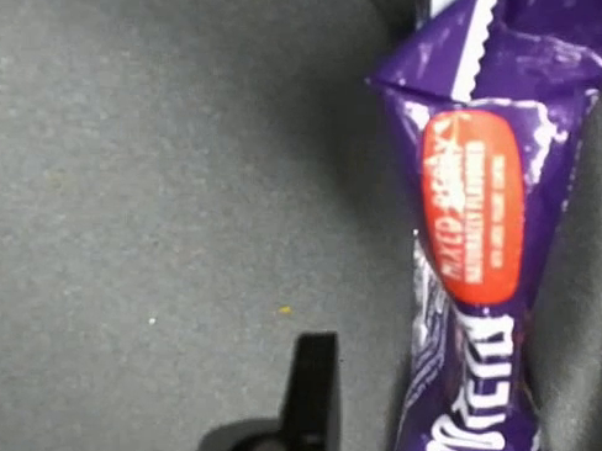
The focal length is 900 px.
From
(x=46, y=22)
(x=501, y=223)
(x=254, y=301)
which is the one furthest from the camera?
(x=254, y=301)

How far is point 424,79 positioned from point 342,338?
7.6 centimetres

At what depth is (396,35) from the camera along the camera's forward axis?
0.195 meters

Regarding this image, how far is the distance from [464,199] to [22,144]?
0.317 feet

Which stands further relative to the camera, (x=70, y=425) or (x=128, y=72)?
(x=70, y=425)

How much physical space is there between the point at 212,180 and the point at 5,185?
0.045 metres

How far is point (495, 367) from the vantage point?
0.179 meters

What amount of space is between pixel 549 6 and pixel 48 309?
0.130 metres

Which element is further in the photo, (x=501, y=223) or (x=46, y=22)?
(x=46, y=22)

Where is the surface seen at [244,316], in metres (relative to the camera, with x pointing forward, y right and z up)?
(0.215, -0.013, -0.022)

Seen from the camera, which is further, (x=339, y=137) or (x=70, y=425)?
(x=70, y=425)

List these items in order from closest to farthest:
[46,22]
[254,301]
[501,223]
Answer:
1. [501,223]
2. [46,22]
3. [254,301]

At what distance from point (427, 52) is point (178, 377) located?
0.102m

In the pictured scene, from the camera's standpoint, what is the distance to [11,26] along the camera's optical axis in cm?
19.3

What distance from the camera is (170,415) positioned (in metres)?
0.223

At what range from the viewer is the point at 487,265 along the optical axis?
0.171 m

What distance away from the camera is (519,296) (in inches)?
6.83

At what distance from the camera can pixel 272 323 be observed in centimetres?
21.6

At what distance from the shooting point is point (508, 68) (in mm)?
165

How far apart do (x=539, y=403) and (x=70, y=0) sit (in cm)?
14.2

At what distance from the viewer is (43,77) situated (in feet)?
0.646

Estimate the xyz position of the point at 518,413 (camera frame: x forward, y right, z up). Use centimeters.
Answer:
(18.6, 4.6, -4.0)

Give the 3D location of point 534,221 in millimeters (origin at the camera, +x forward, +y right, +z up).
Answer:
(170, 45, 1)
